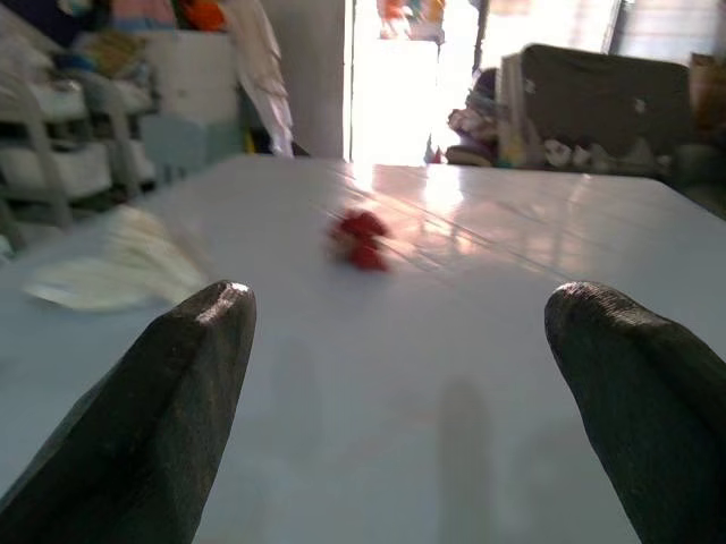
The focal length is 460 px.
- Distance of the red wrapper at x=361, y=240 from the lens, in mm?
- It's about 414 mm away.
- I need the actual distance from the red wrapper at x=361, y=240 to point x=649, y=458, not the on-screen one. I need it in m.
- About 0.351 m apart.
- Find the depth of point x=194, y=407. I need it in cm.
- Roughly 6.7 cm from the viewpoint.
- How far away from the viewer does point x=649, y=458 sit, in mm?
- Point x=649, y=458 sits about 70 mm away.
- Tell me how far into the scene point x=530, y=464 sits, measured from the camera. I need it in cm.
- About 22.0 cm.
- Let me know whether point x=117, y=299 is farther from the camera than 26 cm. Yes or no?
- Yes
